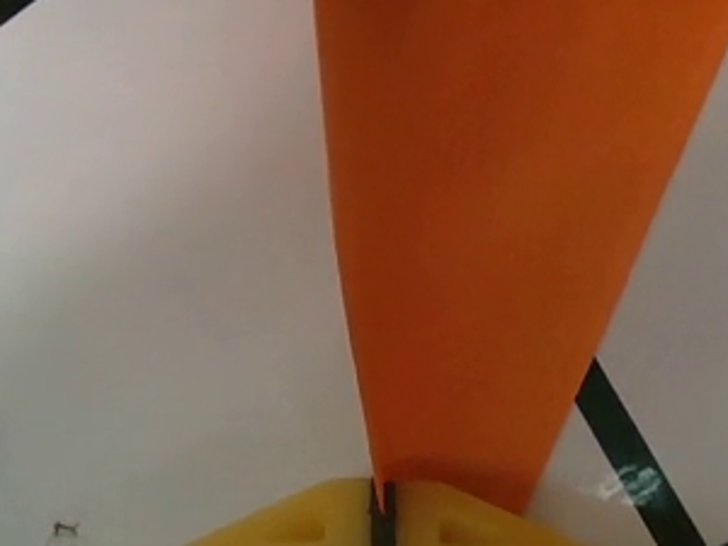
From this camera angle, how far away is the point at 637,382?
3.71 inches

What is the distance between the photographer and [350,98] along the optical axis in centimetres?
10.5

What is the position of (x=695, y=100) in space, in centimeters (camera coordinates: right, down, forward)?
(3.3, -1.7, 9.5)

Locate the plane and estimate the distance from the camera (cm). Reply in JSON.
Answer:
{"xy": [498, 202], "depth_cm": 9.8}

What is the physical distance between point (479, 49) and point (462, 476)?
0.143ft

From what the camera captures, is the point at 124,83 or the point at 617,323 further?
the point at 124,83

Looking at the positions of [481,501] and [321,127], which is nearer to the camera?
[481,501]

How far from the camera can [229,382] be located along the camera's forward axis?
0.359ft

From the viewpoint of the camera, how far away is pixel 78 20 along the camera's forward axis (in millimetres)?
123

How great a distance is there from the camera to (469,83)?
0.10 meters

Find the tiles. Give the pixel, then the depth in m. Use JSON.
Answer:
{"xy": [37, 323], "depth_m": 0.119}

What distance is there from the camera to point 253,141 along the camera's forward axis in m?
0.11

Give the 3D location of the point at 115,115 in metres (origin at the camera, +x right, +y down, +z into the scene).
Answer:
(-0.031, -0.020, 0.119)

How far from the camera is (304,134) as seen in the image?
0.11 metres

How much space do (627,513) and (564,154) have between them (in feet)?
0.12

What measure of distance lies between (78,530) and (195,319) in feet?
0.09

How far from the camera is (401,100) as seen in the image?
10.2 centimetres

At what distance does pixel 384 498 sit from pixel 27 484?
5.1 centimetres
